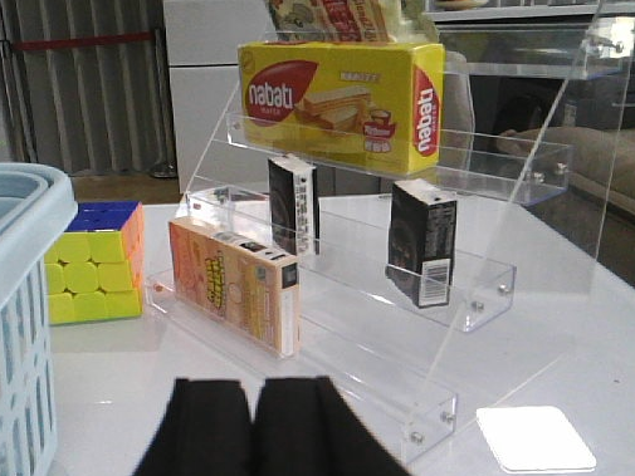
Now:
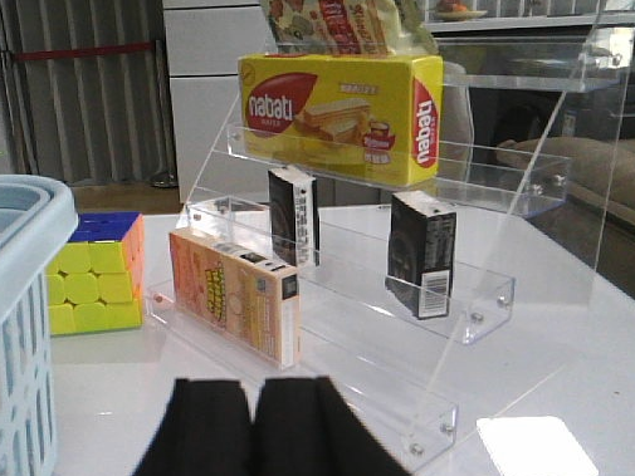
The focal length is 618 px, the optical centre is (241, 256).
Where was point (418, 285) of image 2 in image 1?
[418, 274]
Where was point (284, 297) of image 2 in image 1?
[284, 285]
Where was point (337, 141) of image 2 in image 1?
[337, 129]
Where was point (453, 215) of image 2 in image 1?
[454, 203]
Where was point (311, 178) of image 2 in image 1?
[311, 167]
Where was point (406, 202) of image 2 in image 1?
[407, 191]
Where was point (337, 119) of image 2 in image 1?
[338, 108]
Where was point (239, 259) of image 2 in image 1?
[239, 248]
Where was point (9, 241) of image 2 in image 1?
[7, 229]
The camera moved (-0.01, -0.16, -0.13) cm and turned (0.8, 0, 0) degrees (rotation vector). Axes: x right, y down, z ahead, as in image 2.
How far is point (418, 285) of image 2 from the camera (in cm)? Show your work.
Same point in image 1: (418, 274)
Lens distortion: small
With the camera's turn undone = (418, 274) rotated by (-0.8, 0, 0) degrees = (418, 283)
Shift in y = 283 - 285 = -2 px, too small to triangulate
Depth by eye ≈ 40.1 cm
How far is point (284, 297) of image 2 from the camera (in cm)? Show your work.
Same point in image 1: (284, 285)
Lens distortion: small
With the camera's turn undone = (284, 285) rotated by (-0.8, 0, 0) degrees = (284, 294)
Shift in y = 294 - 297 = -3 px, too small to triangulate
Depth by eye ≈ 47.5 cm
